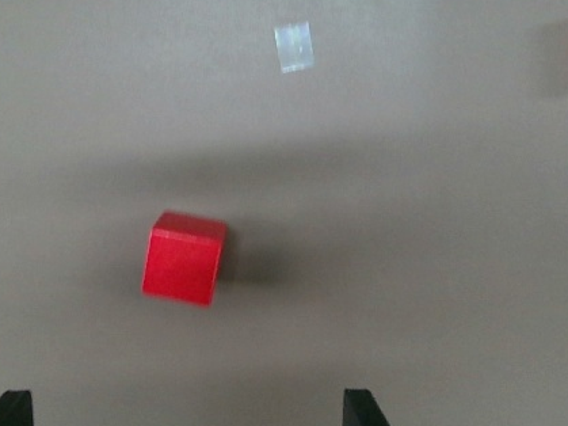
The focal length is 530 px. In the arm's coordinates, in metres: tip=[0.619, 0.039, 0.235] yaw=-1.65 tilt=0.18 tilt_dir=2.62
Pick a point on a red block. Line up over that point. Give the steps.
Red block: pixel (183, 254)
Where the gripper would land: (232, 208)
Error right in the image ≈ -0.031 m
Error up in the image ≈ -0.018 m
Image right, in the arm's axes = (cos(yaw), sin(yaw)) = (cos(-1.65), sin(-1.65)) = (-0.079, -0.997)
Image up, in the arm's axes = (-sin(yaw), cos(yaw)) = (0.997, -0.079)
Move = error right * image right + error up * image up = -0.031 * (-0.079, -0.997) + (-0.018) * (0.997, -0.079) = (-0.015, 0.032) m
New position = tip + move = (0.619, 0.039) + (-0.015, 0.032) = (0.604, 0.071) m
Length of the move = sqrt((-0.015)^2 + 0.032^2) = 0.035 m
Already lined up (within 0.02 m)? 0.035 >= 0.02, so no
